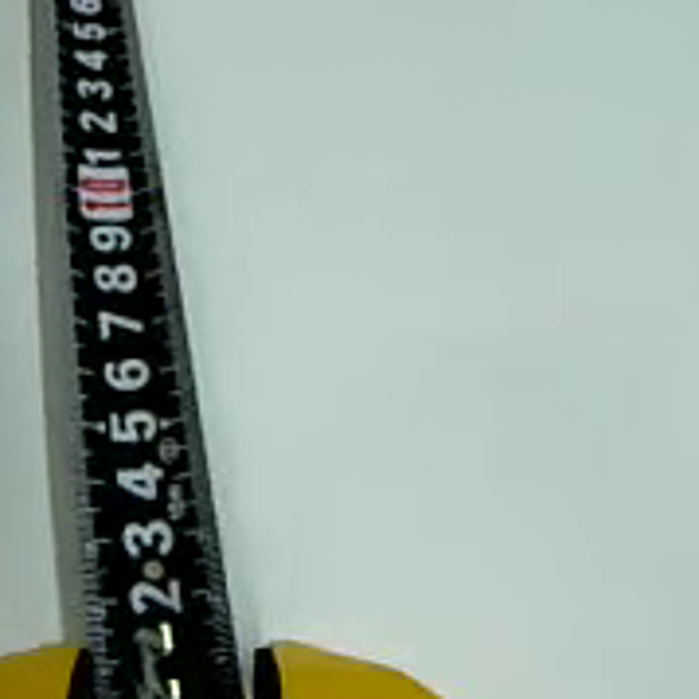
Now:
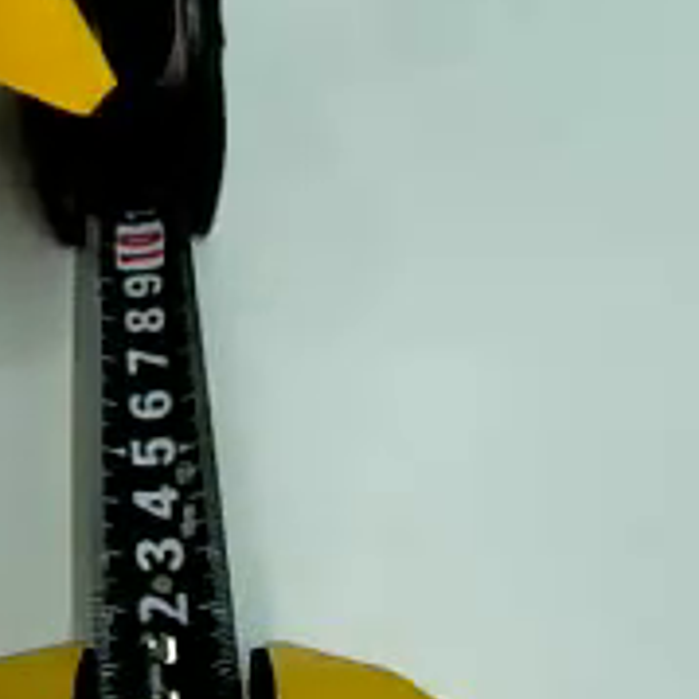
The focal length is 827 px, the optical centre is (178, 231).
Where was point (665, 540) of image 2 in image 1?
[462, 35]
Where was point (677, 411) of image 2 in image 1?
out of view
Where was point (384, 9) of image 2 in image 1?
out of view
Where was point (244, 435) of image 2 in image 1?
out of view
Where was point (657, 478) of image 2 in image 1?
[453, 1]
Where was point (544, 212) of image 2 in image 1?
out of view
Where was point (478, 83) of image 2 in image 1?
out of view
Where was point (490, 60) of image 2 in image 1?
out of view
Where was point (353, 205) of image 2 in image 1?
out of view
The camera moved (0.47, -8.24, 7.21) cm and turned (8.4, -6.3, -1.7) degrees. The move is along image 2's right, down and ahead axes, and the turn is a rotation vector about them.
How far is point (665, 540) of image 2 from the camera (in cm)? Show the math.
Same point in image 1: (462, 35)
Lens distortion: too large to triangulate
Estimated depth ≈ 13.7 cm
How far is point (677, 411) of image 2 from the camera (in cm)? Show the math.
Same point in image 1: out of view, so can't triangulate
Estimated depth ≈ 15.5 cm
